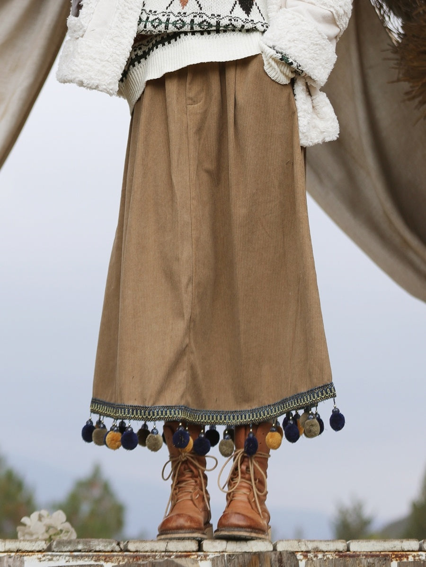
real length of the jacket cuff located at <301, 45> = 0.16 meters
